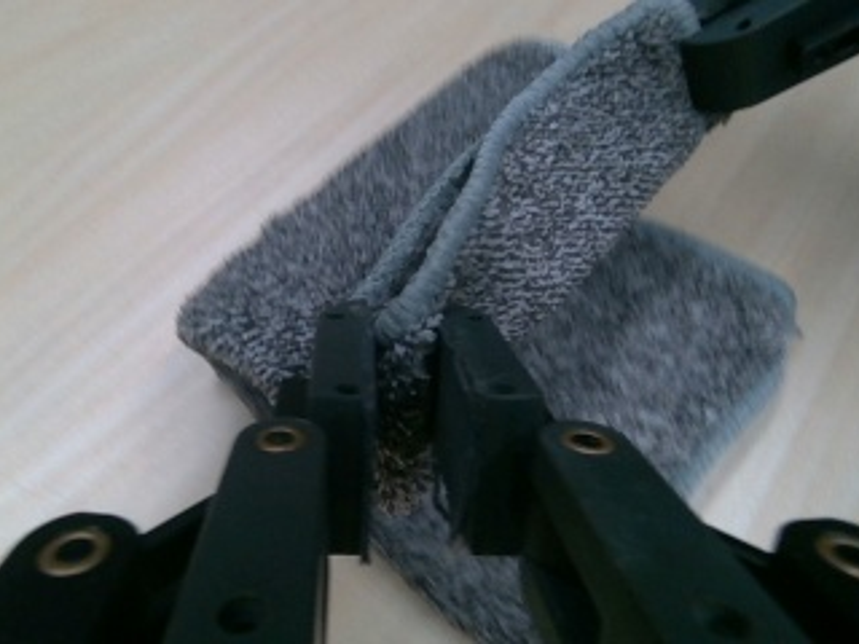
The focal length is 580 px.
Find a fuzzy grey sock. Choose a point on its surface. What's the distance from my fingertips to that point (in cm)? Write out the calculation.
Where the fingertips would meet: at (398, 361), depth ≈ 11.4 cm
Fuzzy grey sock: at (476, 213), depth ≈ 10.7 cm
Forward = object depth - fingertip depth = 10.7 - 11.4 = -0.7 cm
Right of the fingertips ≈ 1.4 cm
Down from the fingertips ≈ -2.8 cm
Distance = √(forward² + right² + down²) = √((-0.7)² + 1.4² + (-2.8)²) = 3.2 cm
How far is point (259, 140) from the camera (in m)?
0.224
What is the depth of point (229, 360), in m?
0.124
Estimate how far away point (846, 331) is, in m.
0.188
